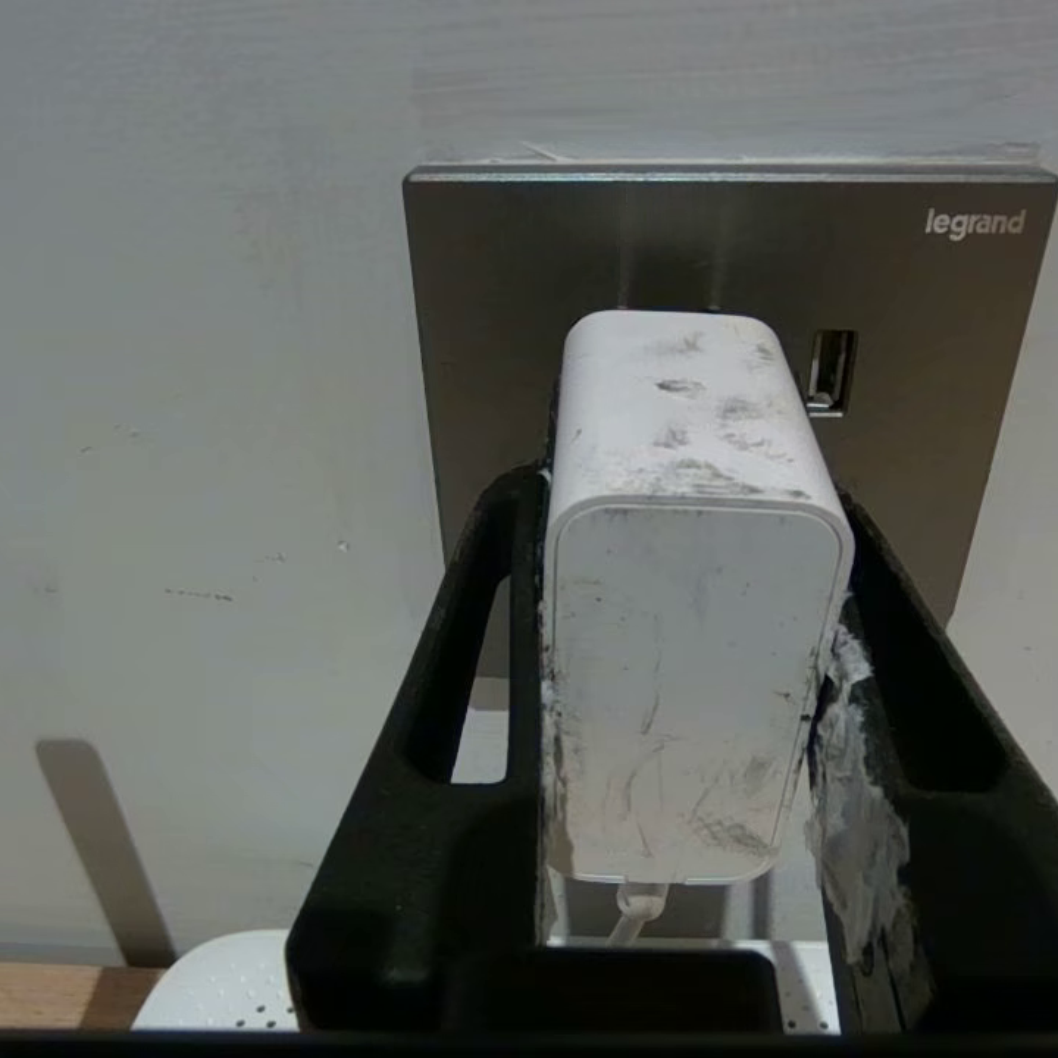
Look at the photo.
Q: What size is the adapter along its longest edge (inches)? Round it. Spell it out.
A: Three inches
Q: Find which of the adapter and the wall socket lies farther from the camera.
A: The wall socket
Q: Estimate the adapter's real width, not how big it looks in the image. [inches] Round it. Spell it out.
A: One inch
